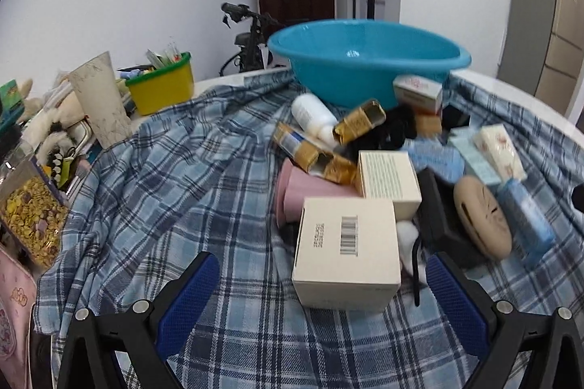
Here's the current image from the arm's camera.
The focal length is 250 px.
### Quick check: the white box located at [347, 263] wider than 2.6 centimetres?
Yep.

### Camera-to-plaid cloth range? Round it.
13 centimetres.

